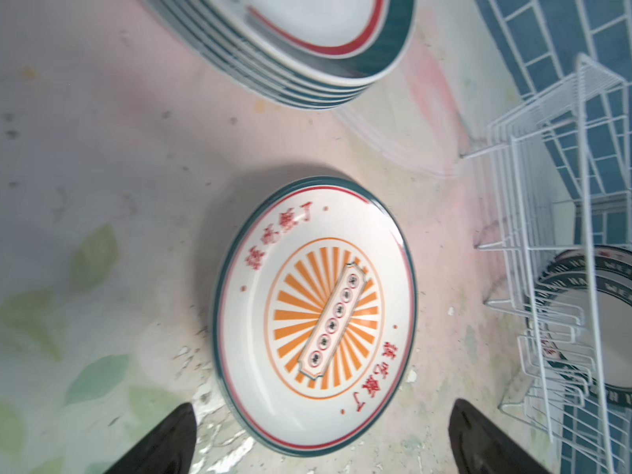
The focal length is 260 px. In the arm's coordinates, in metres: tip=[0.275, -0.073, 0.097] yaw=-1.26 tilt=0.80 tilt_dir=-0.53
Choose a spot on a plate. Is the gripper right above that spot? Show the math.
Plate: pixel (314, 310)
Going straight down, the gripper lands at: (237, 357)
Error right in the image ≈ 0.059 m
Error up in the image ≈ 0.019 m
Image right, in the arm's axes = (cos(yaw), sin(yaw)) = (cos(-1.26), sin(-1.26)) = (0.306, -0.952)
Image up, in the arm's axes = (-sin(yaw), cos(yaw)) = (0.952, 0.306)
Move = error right * image right + error up * image up = 0.059 * (0.306, -0.952) + 0.019 * (0.952, 0.306) = (0.036, -0.050) m
Goal = tip + move = (0.275, -0.073) + (0.036, -0.050) = (0.311, -0.123) m
Length of the move = sqrt(0.036^2 + (-0.050)^2) = 0.062 m
Lined up (within 0.02 m)? 0.062 >= 0.02, so no
